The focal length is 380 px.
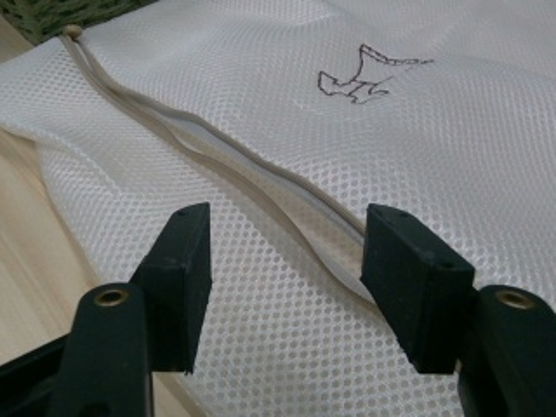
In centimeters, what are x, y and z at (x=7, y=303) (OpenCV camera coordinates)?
(-11.5, 4.0, 15.3)

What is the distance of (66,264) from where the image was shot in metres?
0.165

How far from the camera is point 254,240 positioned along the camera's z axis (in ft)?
0.555

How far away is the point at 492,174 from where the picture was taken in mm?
184

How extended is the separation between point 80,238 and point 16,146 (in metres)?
0.088

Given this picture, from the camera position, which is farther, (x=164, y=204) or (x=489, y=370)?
(x=164, y=204)

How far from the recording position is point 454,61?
0.235 m

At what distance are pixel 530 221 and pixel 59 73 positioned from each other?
270mm

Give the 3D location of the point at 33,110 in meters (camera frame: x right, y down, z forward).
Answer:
(-0.142, -0.057, 0.210)

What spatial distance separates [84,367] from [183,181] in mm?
141

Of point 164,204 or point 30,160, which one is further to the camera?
point 30,160

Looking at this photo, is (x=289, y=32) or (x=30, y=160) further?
(x=289, y=32)

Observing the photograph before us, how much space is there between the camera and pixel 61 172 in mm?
184

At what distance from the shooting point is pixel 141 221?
16.7 cm

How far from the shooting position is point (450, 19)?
30.3 cm

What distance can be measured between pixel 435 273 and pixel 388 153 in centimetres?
11.1

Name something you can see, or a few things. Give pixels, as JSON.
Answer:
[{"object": "mesh bag", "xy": [450, 131]}]

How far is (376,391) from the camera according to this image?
137 millimetres
